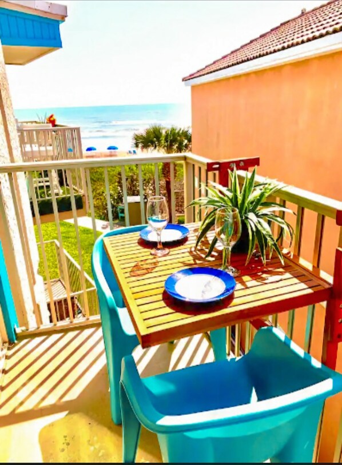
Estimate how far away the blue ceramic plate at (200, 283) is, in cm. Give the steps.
Edges: (164, 285), (236, 285)
Actual size ~ 27.9 cm
Apparent size = 236 - 164 = 72 px
Focal length ~ 330 px
Distance from the camera = focal length * actual size / apparent size = 330 * 27.9 / 72 = 127.9 cm
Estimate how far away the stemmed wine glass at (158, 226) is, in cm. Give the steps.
Edges: (158, 195), (158, 257)
Actual size ~ 30.7 cm
Apparent size = 257 - 195 = 62 px
Distance from the camera = focal length * actual size / apparent size = 330 * 30.7 / 62 = 163.4 cm
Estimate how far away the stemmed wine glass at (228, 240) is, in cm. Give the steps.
Edges: (233, 209), (232, 275)
Actual size ~ 28.4 cm
Apparent size = sqrt((233 - 232)**2 + (275 - 209)**2) = 66 px
Distance from the camera = focal length * actual size / apparent size = 330 * 28.4 / 66 = 142.0 cm
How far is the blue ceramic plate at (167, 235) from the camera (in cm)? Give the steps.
Edges: (140, 237), (189, 231)
Actual size ~ 27.5 cm
Apparent size = sqrt((189 - 140)**2 + (237 - 231)**2) = 49 px
Distance from the camera = focal length * actual size / apparent size = 330 * 27.5 / 49 = 185.2 cm
